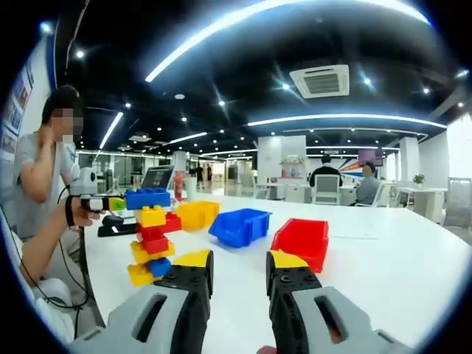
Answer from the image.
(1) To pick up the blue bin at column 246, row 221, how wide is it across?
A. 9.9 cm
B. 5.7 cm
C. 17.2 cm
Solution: C. 17.2 cm
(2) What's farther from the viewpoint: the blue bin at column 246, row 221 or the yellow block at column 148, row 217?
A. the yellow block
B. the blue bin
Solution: B. the blue bin
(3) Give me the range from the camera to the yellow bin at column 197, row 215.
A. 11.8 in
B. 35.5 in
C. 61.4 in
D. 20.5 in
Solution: D. 20.5 in
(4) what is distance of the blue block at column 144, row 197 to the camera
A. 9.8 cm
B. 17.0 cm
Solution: B. 17.0 cm
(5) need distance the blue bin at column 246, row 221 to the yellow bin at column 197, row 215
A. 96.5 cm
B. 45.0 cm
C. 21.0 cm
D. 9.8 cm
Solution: C. 21.0 cm
